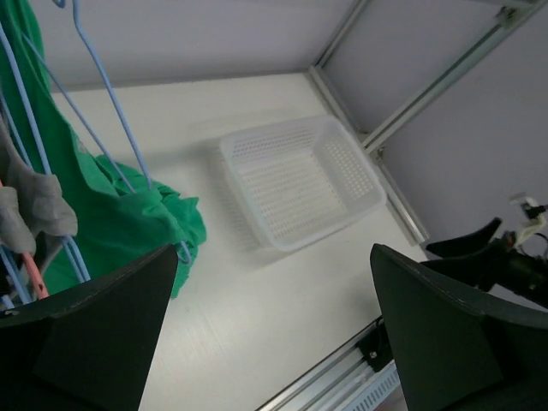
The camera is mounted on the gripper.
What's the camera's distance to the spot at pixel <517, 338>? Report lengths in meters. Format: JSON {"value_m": 0.059}
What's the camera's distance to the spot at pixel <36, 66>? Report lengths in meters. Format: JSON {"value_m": 0.357}
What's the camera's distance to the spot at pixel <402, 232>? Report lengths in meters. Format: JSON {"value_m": 0.906}
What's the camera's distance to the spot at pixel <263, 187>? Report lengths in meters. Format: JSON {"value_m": 0.772}
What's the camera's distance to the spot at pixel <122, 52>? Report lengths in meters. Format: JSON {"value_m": 0.689}
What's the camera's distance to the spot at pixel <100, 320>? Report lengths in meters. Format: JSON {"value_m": 0.087}
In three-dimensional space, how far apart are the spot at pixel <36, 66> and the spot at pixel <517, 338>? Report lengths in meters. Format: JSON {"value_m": 0.459}
